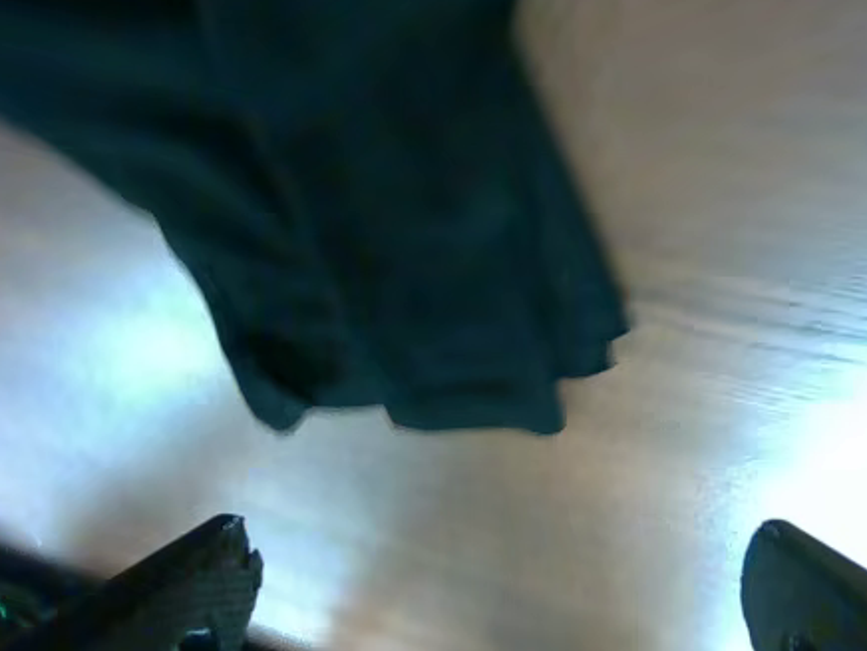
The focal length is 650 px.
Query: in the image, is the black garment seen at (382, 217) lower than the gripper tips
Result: No.
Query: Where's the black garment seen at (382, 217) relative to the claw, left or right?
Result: It's left for the black garment seen at (382, 217).
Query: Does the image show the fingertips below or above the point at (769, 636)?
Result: In the image, the fingertips are above the point at (769, 636).
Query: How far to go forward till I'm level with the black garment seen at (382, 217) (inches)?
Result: 7.8 inches forward.
